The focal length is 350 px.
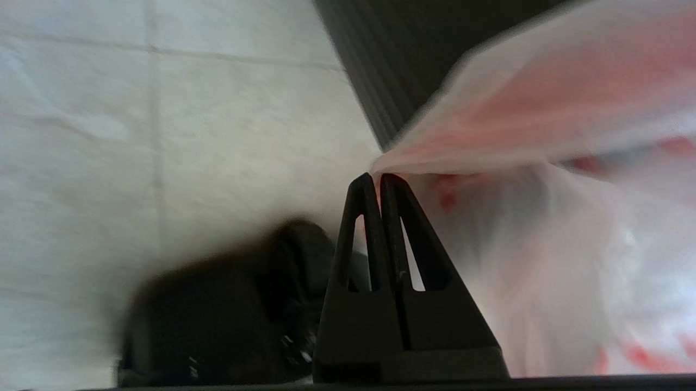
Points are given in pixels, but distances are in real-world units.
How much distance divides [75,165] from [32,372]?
0.650 m

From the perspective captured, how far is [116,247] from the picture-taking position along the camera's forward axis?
1.631 feet

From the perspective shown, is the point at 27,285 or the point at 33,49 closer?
the point at 33,49

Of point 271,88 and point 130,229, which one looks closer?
point 271,88

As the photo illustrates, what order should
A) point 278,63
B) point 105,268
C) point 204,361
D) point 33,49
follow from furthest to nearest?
1. point 105,268
2. point 204,361
3. point 278,63
4. point 33,49

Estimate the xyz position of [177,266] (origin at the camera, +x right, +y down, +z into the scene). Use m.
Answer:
(-0.284, 0.115, 0.589)

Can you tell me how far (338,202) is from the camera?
621 mm

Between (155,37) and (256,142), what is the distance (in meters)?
0.161

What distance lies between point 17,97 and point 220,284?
0.344 metres

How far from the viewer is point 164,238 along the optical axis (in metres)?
0.517

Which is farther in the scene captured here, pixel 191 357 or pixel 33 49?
pixel 191 357

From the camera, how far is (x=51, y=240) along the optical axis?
0.442m

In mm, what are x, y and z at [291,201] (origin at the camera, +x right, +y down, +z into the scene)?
(-89, 6, 563)

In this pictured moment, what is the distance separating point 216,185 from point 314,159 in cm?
13.6

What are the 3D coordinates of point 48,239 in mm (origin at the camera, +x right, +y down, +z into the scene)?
(-372, 54, 440)

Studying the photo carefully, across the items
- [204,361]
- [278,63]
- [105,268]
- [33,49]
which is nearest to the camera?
[33,49]

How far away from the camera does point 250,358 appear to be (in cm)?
44.1

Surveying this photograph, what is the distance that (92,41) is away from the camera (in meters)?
0.282

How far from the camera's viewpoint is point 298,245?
0.552 meters

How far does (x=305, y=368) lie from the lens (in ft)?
1.450

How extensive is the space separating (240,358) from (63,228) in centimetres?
26.9

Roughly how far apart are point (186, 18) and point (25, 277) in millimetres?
445

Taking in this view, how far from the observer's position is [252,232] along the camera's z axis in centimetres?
58.9
